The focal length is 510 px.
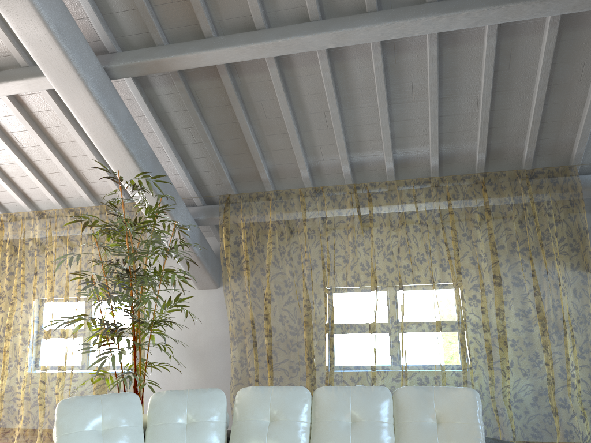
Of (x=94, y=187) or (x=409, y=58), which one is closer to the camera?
(x=409, y=58)

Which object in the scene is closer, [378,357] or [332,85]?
[332,85]

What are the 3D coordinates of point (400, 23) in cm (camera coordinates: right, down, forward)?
(74, -140, 362)

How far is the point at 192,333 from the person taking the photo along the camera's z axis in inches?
243

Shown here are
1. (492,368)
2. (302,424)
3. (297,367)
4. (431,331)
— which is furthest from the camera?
(492,368)

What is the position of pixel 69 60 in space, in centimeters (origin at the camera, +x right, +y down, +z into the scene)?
(-165, -118, 373)

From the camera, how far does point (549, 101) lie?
4.34 m

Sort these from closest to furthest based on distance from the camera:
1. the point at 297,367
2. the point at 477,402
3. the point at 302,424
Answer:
the point at 477,402, the point at 302,424, the point at 297,367

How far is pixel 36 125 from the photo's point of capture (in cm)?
508

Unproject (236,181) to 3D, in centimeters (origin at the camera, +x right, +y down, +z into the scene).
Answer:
(-64, -42, 550)

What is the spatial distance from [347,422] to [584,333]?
8.33m

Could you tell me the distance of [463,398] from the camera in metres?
2.83

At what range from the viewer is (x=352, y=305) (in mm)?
10858

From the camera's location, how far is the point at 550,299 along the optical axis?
8.92 metres

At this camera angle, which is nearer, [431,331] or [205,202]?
[205,202]

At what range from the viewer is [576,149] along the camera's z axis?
465 cm

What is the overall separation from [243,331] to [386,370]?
309cm

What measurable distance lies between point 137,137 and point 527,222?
825 centimetres

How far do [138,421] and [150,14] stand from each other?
9.63ft

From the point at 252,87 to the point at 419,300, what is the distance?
20.4 feet

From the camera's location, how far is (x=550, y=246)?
988 cm

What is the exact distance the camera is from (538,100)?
4.26m

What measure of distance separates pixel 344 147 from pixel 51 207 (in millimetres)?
3676
